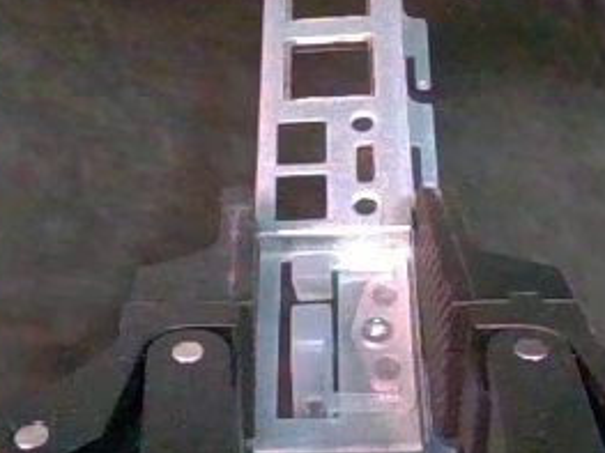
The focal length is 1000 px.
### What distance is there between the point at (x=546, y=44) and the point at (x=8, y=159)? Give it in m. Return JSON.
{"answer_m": 0.18}

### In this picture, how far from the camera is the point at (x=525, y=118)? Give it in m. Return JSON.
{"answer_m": 0.29}

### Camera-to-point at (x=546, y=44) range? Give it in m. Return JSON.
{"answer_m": 0.32}

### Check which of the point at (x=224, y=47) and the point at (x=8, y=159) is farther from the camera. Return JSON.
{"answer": "point at (x=224, y=47)"}

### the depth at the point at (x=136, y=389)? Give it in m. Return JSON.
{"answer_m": 0.12}

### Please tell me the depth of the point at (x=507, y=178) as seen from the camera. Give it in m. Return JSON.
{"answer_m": 0.27}

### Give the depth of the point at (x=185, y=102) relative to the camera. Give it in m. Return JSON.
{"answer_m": 0.23}

